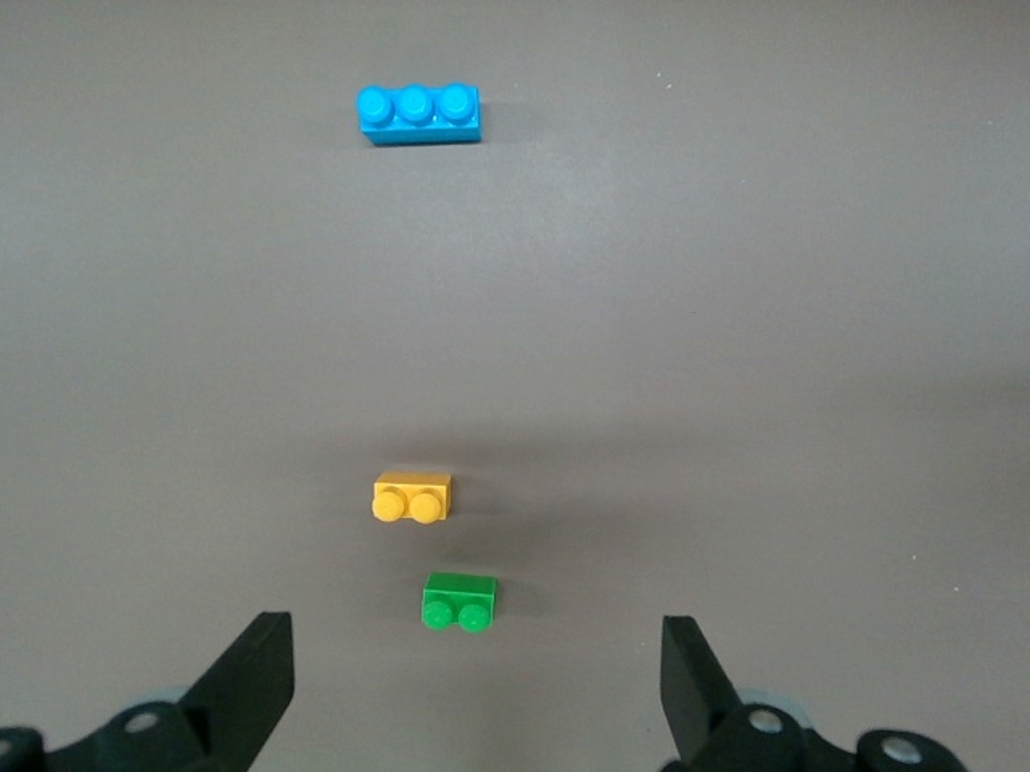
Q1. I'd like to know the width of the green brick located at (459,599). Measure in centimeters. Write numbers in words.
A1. four centimetres

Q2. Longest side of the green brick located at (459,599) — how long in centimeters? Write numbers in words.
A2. six centimetres

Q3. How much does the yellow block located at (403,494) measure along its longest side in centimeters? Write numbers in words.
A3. six centimetres

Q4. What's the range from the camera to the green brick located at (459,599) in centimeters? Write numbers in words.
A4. fifty-four centimetres

